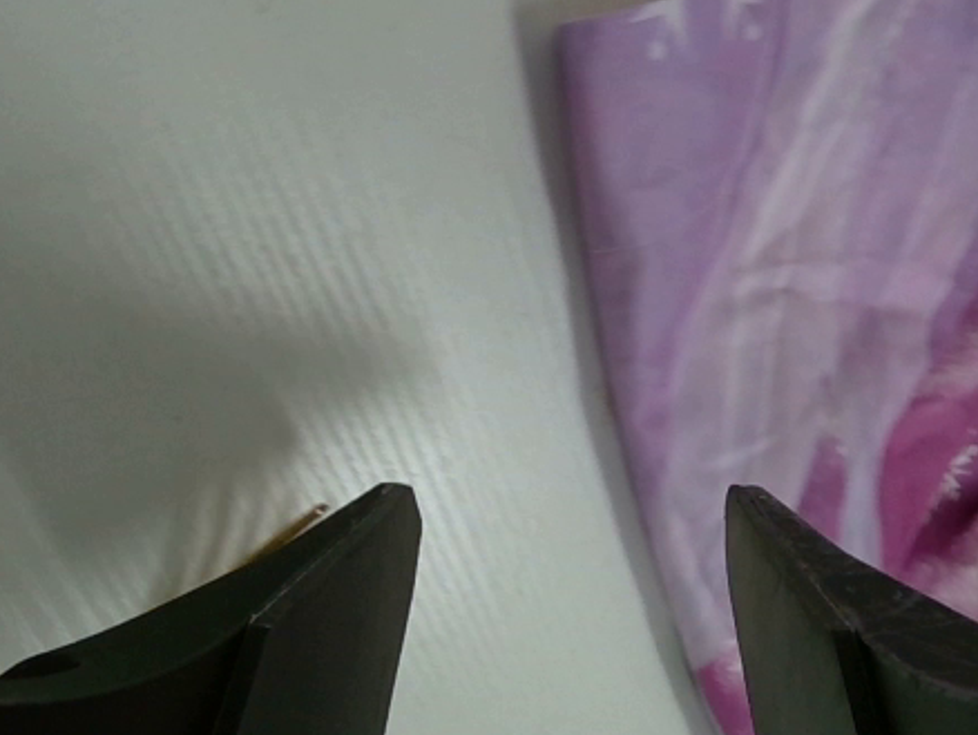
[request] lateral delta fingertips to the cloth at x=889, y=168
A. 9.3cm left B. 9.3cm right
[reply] B
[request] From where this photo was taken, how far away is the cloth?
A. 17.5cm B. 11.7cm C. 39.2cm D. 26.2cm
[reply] D
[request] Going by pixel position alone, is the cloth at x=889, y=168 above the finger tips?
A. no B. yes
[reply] B
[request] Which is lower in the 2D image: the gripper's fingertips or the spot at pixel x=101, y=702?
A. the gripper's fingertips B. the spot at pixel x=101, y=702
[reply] B
